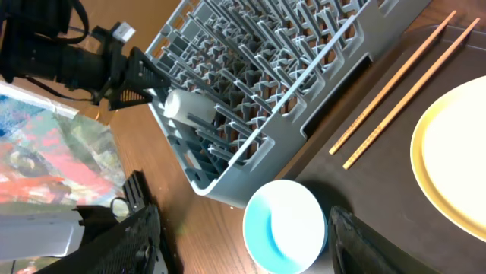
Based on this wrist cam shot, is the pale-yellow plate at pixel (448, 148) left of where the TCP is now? no
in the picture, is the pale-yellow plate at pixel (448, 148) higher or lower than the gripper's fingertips higher
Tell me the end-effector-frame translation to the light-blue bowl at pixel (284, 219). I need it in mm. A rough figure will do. right 63 mm / down 194 mm / forward 210 mm
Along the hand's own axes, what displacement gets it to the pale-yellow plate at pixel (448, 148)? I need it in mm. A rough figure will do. right 236 mm / down 57 mm / forward 178 mm
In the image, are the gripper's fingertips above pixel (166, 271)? yes
